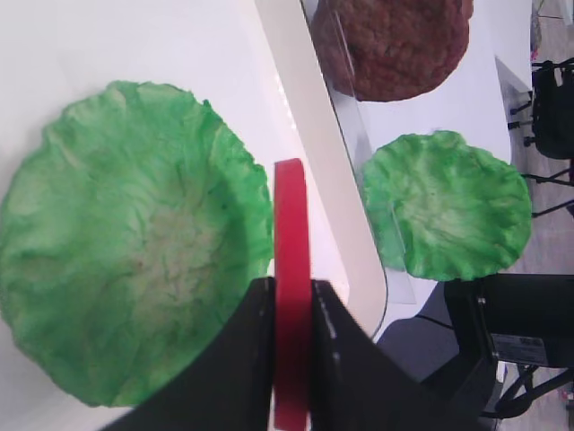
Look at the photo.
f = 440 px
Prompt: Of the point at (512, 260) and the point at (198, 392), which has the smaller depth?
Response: Looks like the point at (198, 392).

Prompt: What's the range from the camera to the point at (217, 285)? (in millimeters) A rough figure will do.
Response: Looks like 192 millimeters.

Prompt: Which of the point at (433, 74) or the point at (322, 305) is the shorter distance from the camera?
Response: The point at (322, 305) is closer.

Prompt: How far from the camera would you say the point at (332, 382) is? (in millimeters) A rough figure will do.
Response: It's about 71 millimeters away.

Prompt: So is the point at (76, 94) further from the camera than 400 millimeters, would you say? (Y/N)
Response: N.

